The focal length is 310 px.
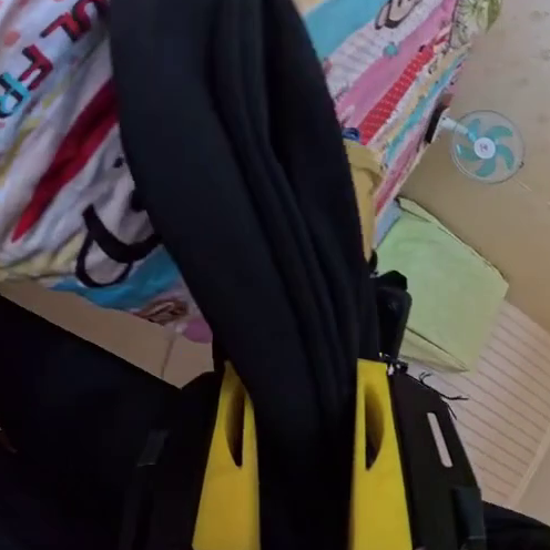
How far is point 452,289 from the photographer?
207.0 cm

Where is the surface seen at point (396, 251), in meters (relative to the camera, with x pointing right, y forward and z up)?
(0.852, 2.153, 0.198)

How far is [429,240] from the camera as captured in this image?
2.148 m

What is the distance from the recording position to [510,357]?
2.140 meters

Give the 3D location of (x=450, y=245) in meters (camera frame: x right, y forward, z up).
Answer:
(1.283, 2.132, 0.280)

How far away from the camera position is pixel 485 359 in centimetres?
216.8

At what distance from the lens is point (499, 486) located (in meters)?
1.815

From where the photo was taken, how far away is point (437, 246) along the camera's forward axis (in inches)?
84.03

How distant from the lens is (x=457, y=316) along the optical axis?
2.029 m

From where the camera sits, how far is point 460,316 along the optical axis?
79.80 inches

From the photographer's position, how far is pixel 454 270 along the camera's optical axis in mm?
2096
